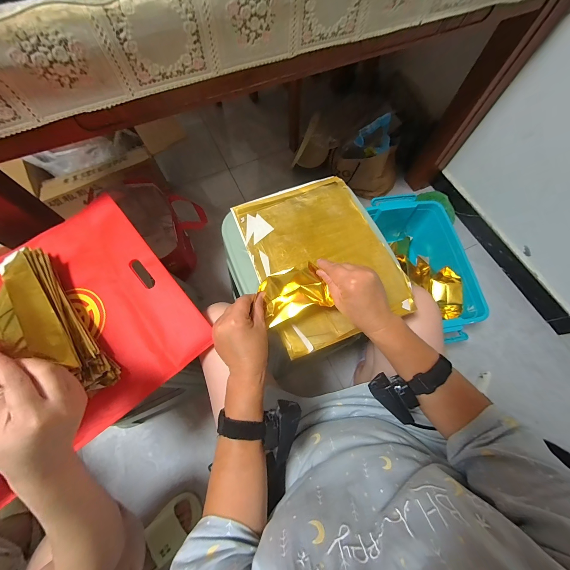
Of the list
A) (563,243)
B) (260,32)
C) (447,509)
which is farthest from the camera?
(563,243)

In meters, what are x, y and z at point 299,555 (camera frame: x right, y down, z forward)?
(0.012, 0.229, 0.216)

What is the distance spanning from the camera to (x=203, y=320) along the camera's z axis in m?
0.427

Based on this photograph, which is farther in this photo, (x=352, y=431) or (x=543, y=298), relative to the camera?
(x=543, y=298)

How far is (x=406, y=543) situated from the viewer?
212mm

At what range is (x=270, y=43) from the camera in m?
0.387

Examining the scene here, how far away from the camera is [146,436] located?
2.556ft

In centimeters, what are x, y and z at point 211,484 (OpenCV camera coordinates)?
(-8.8, 23.9, 30.5)

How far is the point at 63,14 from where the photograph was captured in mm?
279

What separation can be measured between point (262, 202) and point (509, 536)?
1.760 feet

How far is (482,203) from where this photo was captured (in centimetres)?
100.7

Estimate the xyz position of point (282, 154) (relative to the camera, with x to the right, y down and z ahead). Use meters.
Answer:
(-0.014, -0.623, 1.215)

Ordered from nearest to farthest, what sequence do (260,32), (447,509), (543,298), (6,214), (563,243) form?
(447,509) → (260,32) → (6,214) → (563,243) → (543,298)

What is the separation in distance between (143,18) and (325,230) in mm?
380

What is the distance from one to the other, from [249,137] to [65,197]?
2.954ft

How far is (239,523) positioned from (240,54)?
0.619 meters

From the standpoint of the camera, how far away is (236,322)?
0.324 metres

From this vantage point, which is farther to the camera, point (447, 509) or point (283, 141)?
point (283, 141)

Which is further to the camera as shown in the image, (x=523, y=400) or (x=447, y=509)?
(x=523, y=400)

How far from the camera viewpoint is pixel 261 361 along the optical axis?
1.116 ft

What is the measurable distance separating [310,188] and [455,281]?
61.1 centimetres

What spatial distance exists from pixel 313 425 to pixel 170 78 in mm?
591

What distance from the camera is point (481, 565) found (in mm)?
191
